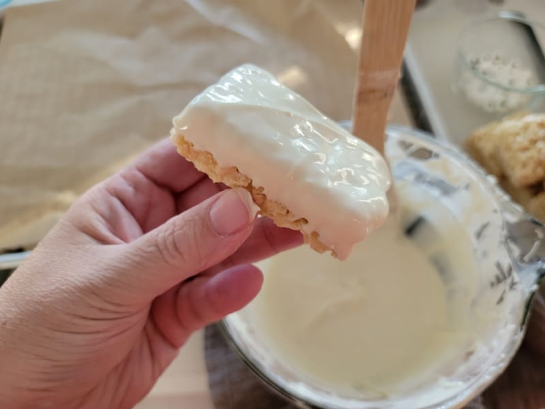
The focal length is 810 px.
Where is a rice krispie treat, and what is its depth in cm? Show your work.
Location: (285, 159)
Opposite edges: (195, 97), (381, 222)
Size in pixels = √((381 − 195)² + (222 − 97)²) = 224 px
True size ≈ 7.7 cm
Depth = focal length × true size / size in pixels = 810 × 7.7 / 224 = 27.8 cm
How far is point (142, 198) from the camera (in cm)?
35.9
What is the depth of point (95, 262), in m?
0.294
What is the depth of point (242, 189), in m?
0.281
